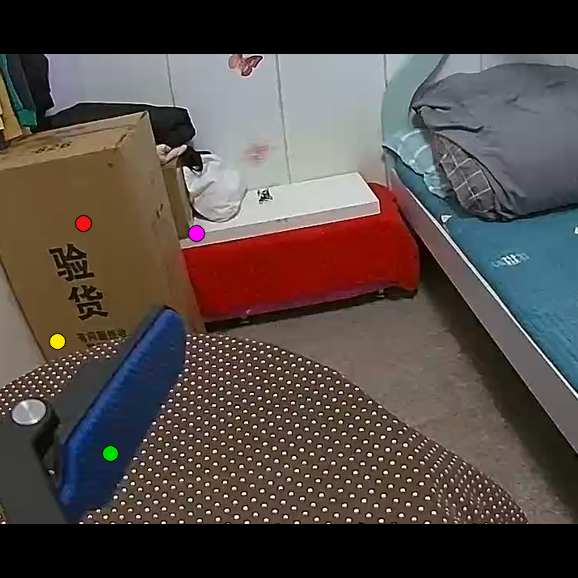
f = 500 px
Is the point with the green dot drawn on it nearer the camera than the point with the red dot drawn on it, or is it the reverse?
point with the green dot drawn on it
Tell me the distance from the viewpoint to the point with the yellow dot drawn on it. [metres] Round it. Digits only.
1.3
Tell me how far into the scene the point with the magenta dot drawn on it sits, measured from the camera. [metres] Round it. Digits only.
1.6
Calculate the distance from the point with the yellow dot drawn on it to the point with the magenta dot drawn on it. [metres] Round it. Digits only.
0.6
